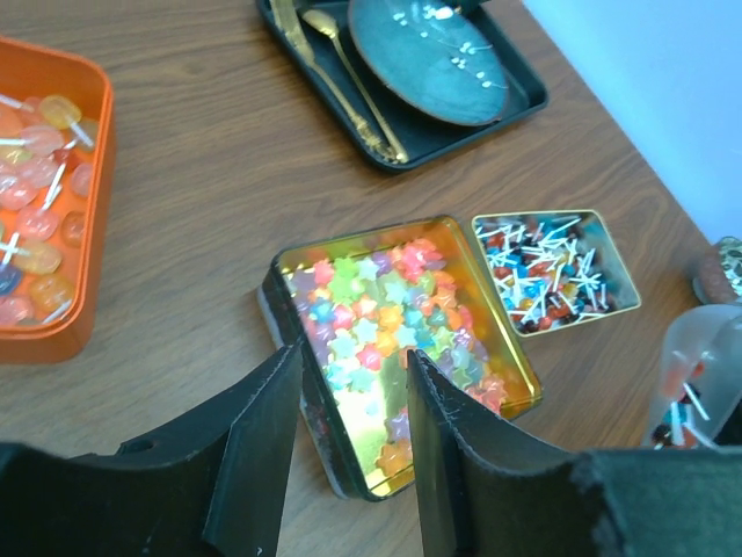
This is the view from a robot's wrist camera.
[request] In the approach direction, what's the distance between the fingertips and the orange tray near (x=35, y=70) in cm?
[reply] Around 21.5 cm to go.
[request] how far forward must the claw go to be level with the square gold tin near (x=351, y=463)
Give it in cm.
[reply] 1.7 cm from the fingertips.
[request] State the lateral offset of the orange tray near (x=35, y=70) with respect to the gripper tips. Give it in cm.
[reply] Around 21.1 cm to the left.
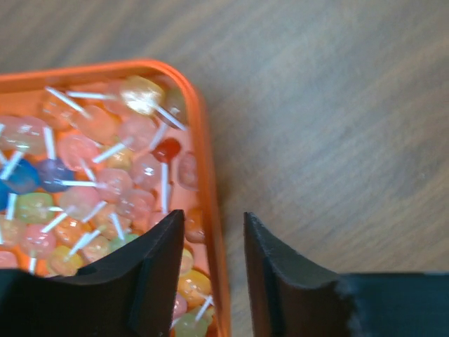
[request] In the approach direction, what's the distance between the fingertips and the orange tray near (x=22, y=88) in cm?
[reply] Around 5.6 cm to go.
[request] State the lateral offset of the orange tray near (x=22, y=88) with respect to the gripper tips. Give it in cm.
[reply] Around 10.7 cm to the left.
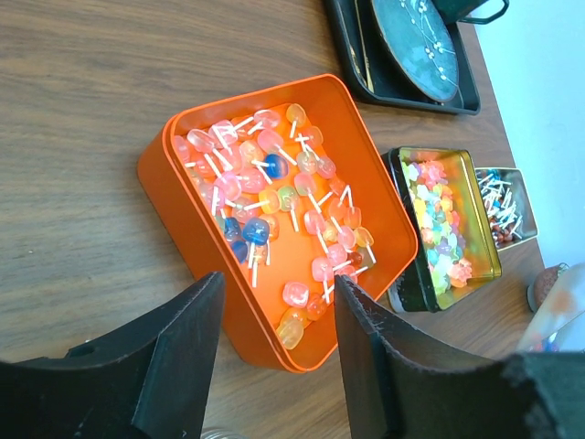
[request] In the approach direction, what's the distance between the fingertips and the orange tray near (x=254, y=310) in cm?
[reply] Around 2.5 cm to go.
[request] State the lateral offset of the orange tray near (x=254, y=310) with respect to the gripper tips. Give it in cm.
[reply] Around 1.9 cm to the left.
